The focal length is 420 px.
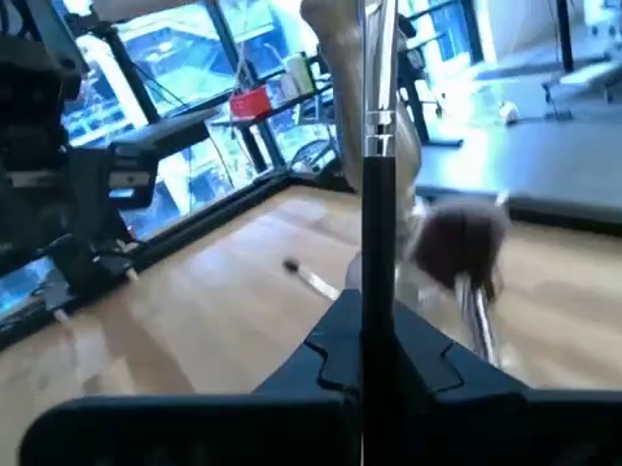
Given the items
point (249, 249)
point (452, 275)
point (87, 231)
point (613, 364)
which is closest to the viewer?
point (452, 275)

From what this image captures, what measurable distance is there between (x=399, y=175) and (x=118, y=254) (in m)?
0.53

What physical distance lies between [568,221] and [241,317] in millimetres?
324

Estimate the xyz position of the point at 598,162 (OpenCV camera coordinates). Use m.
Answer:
(1.565, -0.385, 2.204)

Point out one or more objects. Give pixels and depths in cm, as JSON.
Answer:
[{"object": "silver ferrule", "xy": [376, 143], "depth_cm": 7.8}]

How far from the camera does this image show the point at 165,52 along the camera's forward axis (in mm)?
3423

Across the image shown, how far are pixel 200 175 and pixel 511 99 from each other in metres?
2.59

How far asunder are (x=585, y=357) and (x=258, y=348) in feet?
0.83

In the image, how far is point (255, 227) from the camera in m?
0.66

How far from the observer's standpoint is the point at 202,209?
782 mm

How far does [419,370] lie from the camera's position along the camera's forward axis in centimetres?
6.5

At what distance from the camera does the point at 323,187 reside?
704mm

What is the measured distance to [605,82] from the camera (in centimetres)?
284.3

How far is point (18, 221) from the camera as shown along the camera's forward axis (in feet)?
0.82

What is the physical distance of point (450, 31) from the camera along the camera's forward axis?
12.949 ft

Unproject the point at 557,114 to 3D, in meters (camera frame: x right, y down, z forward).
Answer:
(1.813, -0.871, 2.986)

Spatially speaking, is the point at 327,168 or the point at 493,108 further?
the point at 493,108

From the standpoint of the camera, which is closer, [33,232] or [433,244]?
[433,244]
